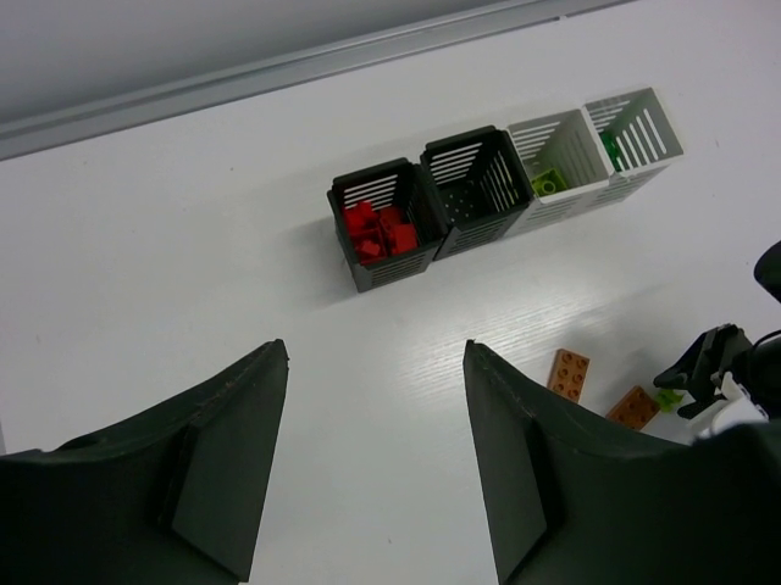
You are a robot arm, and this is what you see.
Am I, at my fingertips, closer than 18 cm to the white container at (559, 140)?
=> No.
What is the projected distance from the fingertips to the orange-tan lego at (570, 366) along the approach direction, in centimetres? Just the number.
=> 17.3
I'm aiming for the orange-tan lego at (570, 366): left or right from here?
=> right
